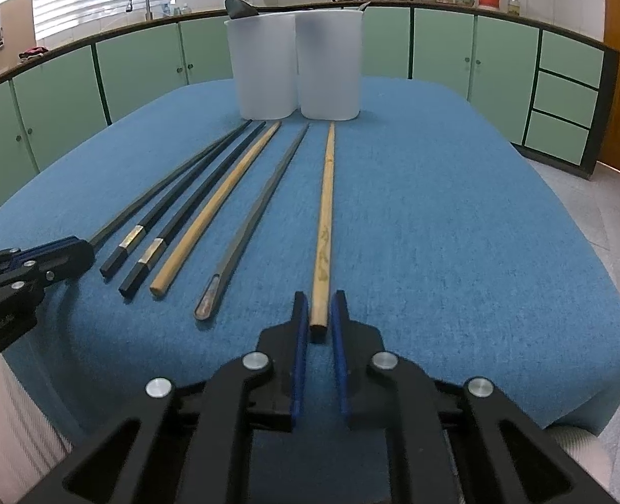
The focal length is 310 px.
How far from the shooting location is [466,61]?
126.6 cm

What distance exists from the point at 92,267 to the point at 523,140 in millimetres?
1840

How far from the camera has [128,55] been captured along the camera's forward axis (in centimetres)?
107.6

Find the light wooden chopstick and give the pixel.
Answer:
(325, 209)

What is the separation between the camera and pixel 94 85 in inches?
40.13

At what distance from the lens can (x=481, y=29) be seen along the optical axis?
110.2 cm

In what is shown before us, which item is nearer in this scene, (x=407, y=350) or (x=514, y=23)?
(x=407, y=350)

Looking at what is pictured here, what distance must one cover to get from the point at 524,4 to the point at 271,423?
2330mm

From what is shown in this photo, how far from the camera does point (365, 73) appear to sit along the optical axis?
1.671m

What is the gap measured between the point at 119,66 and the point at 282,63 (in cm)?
134.3

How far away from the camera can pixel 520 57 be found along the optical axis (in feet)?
3.495

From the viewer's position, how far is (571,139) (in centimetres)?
112.3

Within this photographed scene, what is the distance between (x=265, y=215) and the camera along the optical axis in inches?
7.29

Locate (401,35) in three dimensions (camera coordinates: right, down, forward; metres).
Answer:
(0.511, -1.208, 1.385)

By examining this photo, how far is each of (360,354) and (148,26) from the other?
5.534ft

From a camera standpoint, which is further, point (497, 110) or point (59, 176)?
point (497, 110)

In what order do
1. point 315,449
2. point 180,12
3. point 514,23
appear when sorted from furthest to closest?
1. point 180,12
2. point 514,23
3. point 315,449

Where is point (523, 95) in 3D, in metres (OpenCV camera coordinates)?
(1.104, -0.786, 1.182)
